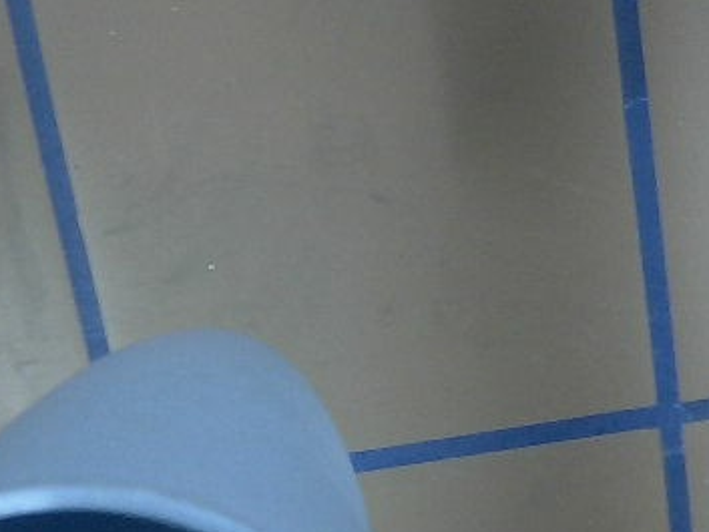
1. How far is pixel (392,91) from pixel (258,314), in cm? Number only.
10.6
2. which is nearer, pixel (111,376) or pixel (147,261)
pixel (111,376)
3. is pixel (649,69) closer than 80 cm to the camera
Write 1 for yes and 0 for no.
1
